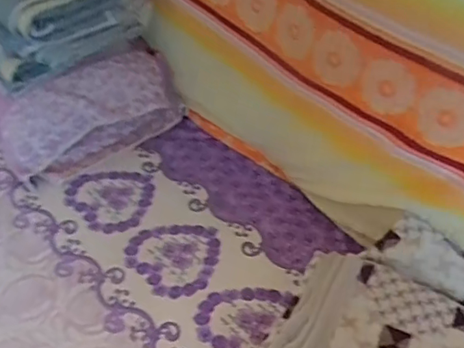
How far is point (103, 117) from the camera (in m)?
1.062
